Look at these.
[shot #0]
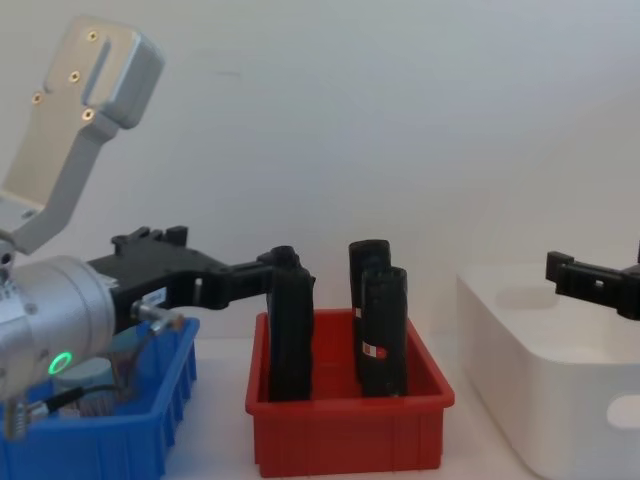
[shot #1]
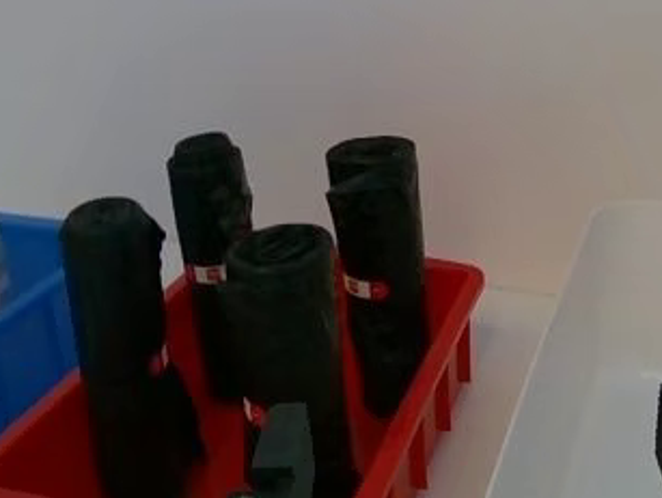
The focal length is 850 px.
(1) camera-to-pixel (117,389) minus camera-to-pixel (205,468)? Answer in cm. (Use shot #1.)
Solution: Just about -6.9 cm.
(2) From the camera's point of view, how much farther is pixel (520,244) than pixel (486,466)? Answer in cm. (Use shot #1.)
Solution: Around 13.3 cm deeper.
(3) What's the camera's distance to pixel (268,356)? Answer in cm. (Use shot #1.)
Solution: Looks like 35.6 cm.
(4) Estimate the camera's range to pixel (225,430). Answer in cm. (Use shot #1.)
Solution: Approximately 51.2 cm.
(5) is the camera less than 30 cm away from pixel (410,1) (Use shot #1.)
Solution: no
